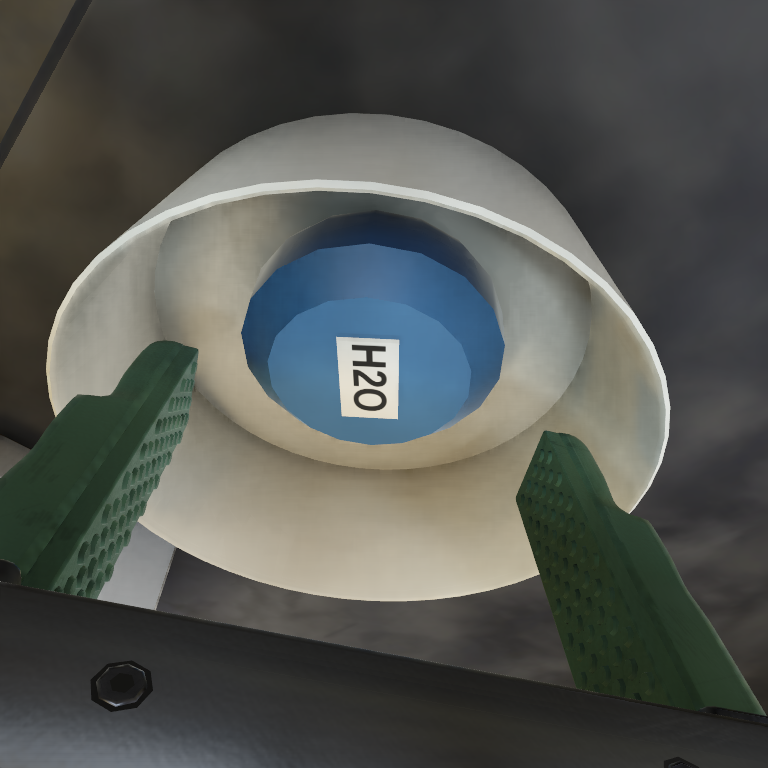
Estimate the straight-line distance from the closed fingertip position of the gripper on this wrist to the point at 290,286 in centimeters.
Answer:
3.6

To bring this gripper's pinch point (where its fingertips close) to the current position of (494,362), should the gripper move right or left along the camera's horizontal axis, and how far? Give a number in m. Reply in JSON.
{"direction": "right", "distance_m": 0.030}

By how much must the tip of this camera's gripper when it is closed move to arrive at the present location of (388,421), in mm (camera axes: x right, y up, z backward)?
(5, 0, -16)

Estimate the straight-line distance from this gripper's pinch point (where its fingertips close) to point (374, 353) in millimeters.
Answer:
17

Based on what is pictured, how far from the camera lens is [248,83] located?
144 mm

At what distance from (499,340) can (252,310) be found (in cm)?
5.8

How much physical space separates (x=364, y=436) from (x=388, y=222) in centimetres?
5.5

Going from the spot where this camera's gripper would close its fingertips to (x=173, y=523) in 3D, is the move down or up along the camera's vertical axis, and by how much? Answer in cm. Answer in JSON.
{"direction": "down", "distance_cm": 3.0}

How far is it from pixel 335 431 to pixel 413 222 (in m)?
0.056

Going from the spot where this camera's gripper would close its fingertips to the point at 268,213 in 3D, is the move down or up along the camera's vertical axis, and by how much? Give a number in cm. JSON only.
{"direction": "up", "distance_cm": 5.1}

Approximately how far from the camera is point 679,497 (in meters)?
0.232

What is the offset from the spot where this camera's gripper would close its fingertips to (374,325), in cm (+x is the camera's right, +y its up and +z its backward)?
(0.2, 2.3, 0.6)

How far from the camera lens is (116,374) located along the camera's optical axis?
0.175 meters

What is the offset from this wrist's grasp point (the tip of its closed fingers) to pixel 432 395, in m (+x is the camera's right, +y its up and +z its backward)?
(0.016, 0.007, -0.008)

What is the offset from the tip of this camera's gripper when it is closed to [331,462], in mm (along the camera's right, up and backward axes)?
(-14, -17, -77)

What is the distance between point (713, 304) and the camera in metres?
0.175

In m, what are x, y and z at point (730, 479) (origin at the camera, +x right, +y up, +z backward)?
(0.115, -0.032, -0.223)

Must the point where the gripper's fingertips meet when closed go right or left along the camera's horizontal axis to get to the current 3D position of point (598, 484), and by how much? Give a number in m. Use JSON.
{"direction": "right", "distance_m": 0.047}

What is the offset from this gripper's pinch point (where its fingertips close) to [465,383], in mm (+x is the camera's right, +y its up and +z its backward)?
(23, 10, -5)

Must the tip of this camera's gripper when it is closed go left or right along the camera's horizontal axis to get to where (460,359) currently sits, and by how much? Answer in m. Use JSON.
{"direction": "right", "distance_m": 0.021}
